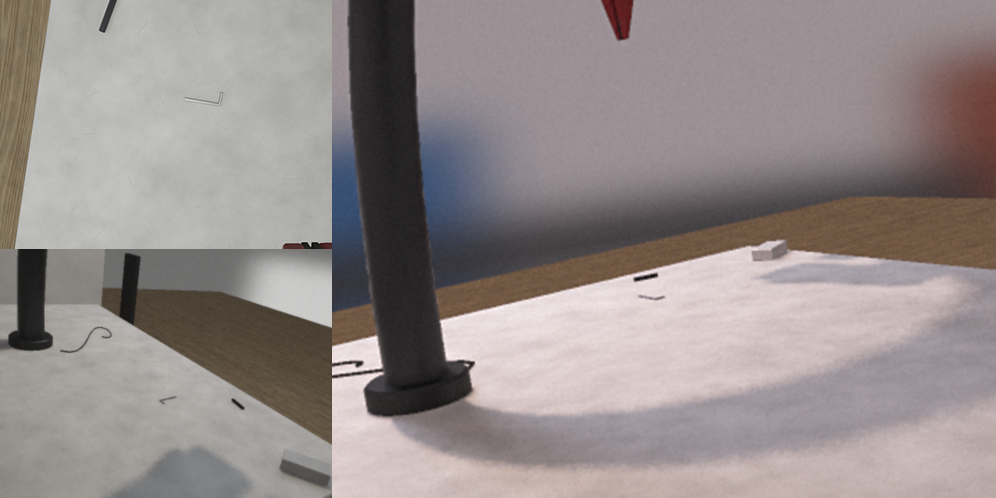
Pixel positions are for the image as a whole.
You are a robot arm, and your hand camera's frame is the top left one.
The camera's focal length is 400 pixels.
* **closer one (the spot at [3, 27], the spot at [278, 123]):** the spot at [278, 123]
* **the hex key located at [206, 102] distance from lens:** 40.3 centimetres
* **the spot at [27, 19] vs the spot at [297, 151] closest:** the spot at [297, 151]
